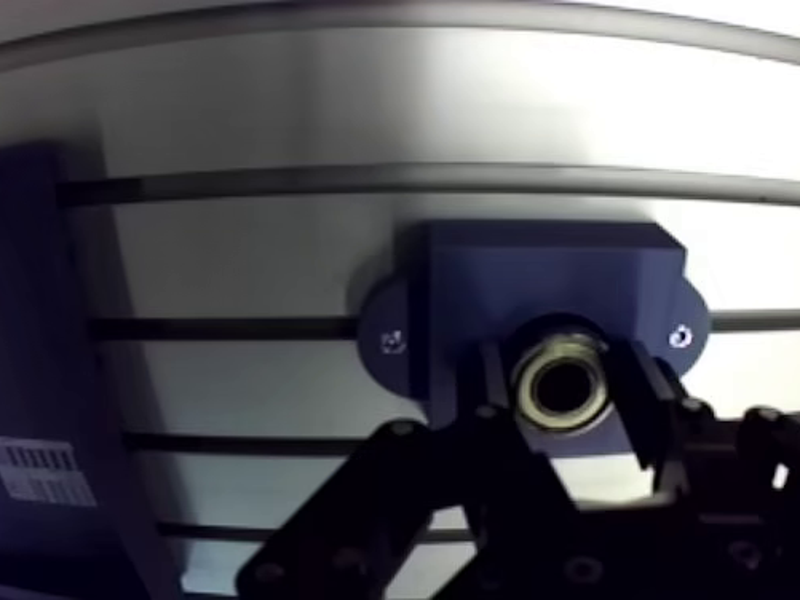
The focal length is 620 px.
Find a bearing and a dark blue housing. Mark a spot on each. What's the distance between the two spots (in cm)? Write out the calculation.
Bearing: pixel (561, 390), depth ≈ 17.8 cm
Dark blue housing: pixel (540, 280), depth ≈ 17.1 cm
Offset across the image ≈ 3.3 cm
Depth offset = 17.8 - 17.1 = 0.7 cm
Straight-line distance = √(offset across the image² + depth offset²) = √(3.3² + 0.7²) = 3.4 cm
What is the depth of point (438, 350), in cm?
17.8
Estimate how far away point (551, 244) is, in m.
0.169
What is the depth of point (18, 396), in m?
0.195
